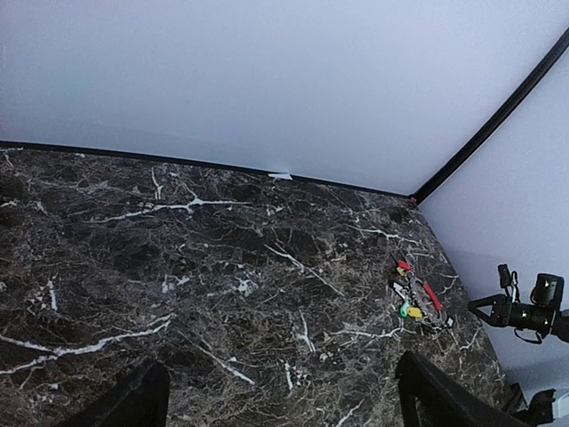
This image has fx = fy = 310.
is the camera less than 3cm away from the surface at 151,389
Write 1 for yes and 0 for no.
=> 0
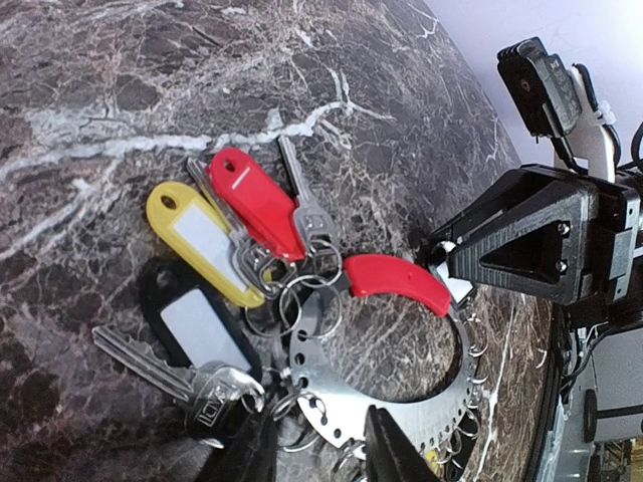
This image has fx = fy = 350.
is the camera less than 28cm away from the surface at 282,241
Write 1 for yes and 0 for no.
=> 1
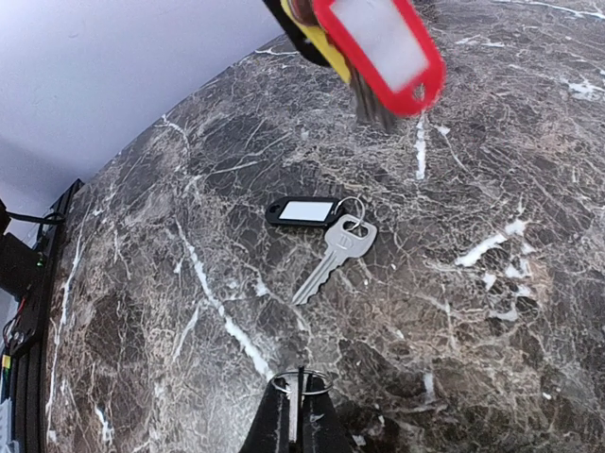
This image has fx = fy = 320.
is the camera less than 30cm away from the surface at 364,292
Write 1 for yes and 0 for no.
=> 1
